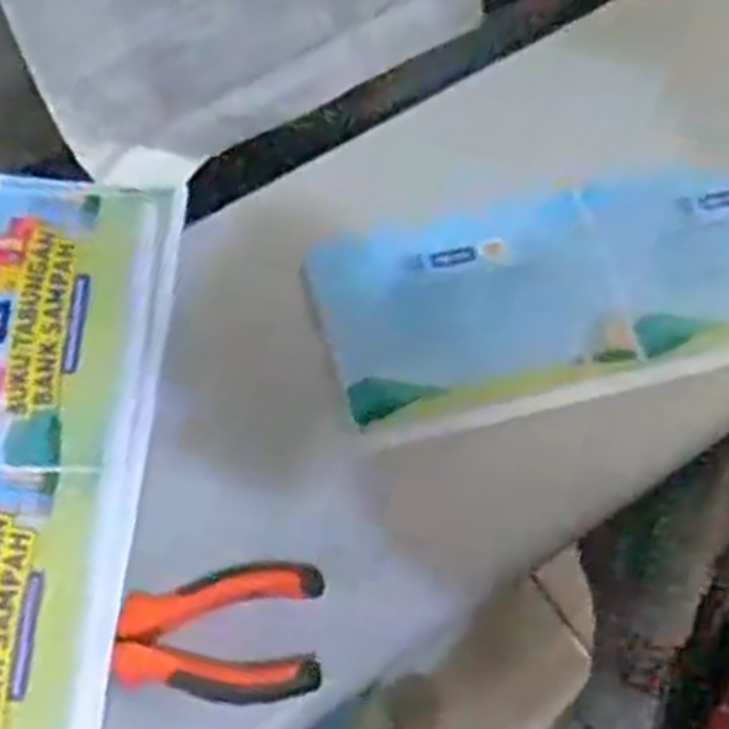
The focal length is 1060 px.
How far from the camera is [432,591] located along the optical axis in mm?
503

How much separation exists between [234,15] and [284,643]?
364 millimetres

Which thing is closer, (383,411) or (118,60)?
(383,411)

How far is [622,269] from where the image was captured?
57.4cm

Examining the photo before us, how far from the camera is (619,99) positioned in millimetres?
611

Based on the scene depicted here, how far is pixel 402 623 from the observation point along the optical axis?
1.635 feet

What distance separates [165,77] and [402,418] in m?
0.255

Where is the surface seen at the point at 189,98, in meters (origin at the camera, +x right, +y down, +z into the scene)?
(-0.105, -0.160, 0.635)

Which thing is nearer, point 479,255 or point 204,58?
point 479,255

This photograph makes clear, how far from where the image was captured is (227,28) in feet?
2.051

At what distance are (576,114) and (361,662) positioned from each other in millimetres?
325

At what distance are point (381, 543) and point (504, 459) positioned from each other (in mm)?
77

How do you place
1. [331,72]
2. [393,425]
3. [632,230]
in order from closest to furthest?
[393,425] < [632,230] < [331,72]

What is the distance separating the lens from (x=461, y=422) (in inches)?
20.87

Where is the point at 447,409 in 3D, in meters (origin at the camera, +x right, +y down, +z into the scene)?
(0.041, 0.023, 0.532)

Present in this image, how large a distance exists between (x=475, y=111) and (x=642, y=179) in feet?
0.334

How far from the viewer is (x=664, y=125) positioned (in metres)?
0.603

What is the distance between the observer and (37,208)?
551mm

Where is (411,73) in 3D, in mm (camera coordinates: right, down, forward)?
(32, -199, 725)

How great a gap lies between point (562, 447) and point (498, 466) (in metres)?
0.035

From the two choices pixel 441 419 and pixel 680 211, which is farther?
pixel 680 211

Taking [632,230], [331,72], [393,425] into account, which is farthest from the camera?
[331,72]

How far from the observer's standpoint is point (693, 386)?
54.5cm
